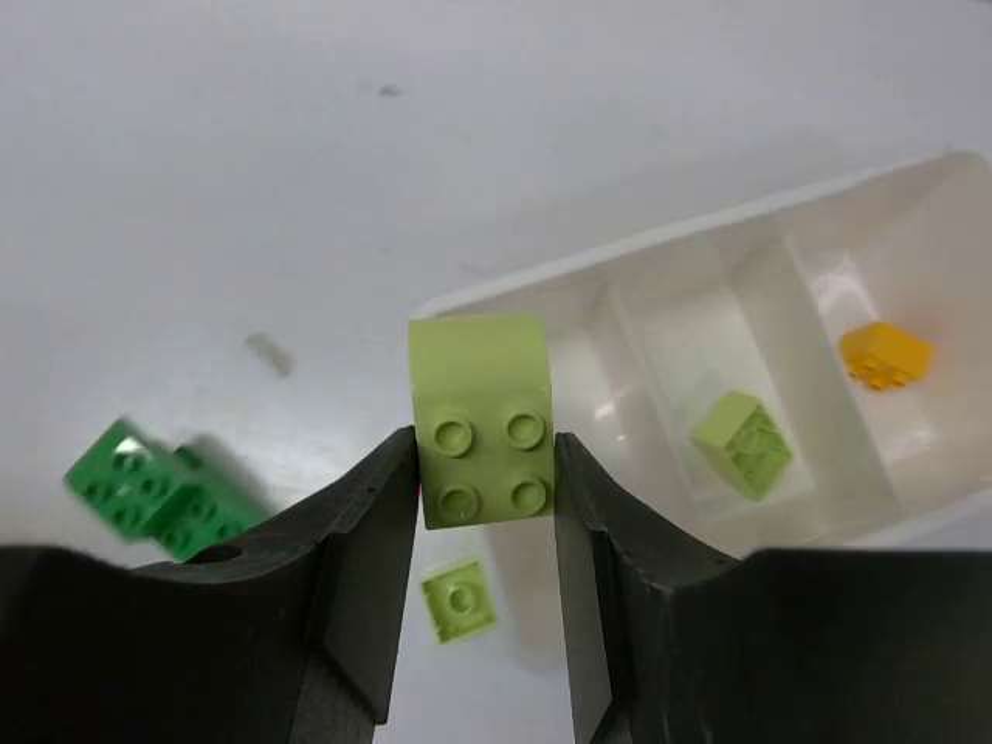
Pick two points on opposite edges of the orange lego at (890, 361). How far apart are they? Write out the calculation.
Actual size ≈ 3.6 cm
Opposite edges: (876, 322), (899, 386)
Size in the image = √((899 − 876)² + (386 − 322)²) = 68 px
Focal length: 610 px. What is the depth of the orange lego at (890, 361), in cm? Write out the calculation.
Depth = focal length × actual size / size in the image = 610 × 3.6 / 68 = 32.3 cm
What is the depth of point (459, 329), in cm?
15.0
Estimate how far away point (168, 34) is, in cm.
35.4
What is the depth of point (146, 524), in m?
0.249
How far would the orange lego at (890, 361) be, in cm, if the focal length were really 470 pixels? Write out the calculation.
Depth = focal length × actual size / size in the image = 470 × 3.6 / 68 = 24.9 cm
